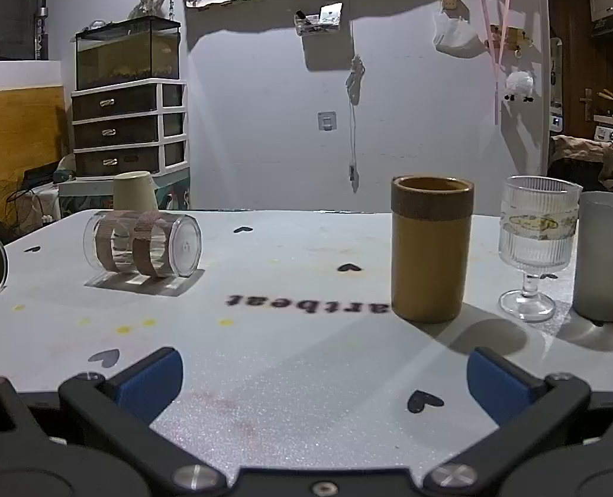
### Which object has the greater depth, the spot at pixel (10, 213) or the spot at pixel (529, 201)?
The spot at pixel (10, 213).

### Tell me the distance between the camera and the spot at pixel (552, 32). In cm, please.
About 260.5 cm.

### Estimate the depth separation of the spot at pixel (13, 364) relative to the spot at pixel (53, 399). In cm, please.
About 22.6 cm.

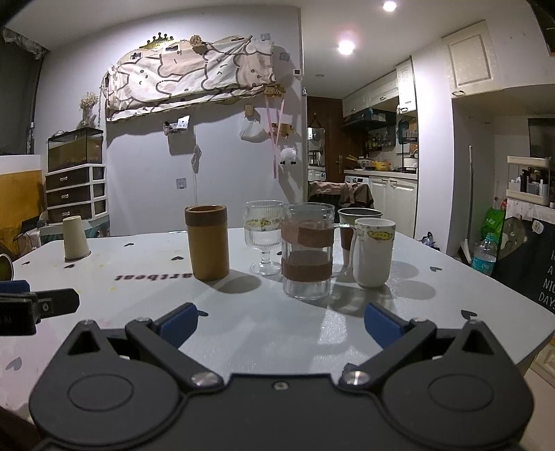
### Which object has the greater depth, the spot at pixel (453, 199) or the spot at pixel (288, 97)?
The spot at pixel (453, 199).

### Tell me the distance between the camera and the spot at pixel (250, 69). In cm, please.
About 109.1 cm.

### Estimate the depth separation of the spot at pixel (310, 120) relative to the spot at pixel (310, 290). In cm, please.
About 283.3 cm.

